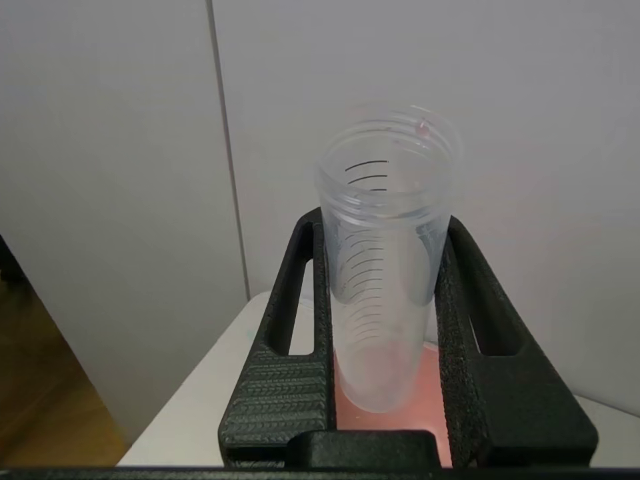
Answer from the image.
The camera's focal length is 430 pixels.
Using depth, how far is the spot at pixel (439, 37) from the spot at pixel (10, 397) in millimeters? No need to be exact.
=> About 1423 mm
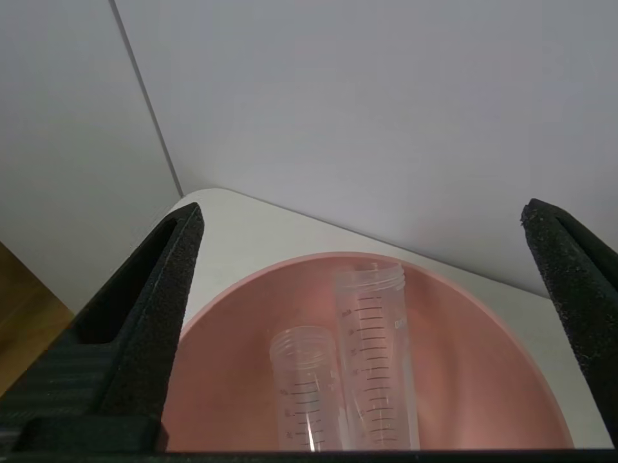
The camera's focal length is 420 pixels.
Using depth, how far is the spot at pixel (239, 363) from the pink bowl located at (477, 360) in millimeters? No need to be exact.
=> About 107 mm
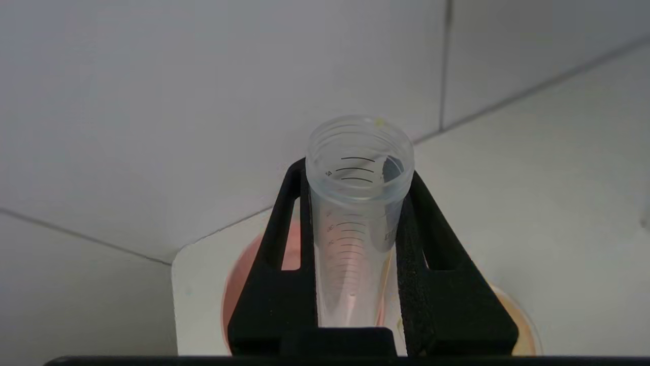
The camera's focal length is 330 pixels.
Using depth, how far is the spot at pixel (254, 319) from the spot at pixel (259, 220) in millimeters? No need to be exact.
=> About 358 mm
